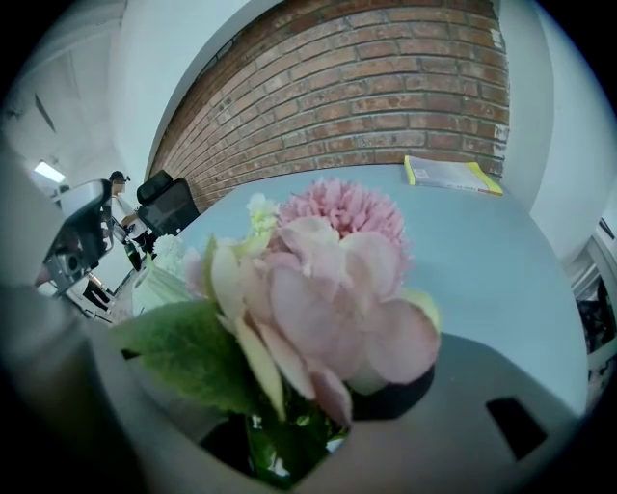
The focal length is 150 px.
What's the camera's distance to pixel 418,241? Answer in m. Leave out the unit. 0.193
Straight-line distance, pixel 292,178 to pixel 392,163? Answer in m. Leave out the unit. 0.400
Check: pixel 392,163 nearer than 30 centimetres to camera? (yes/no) no
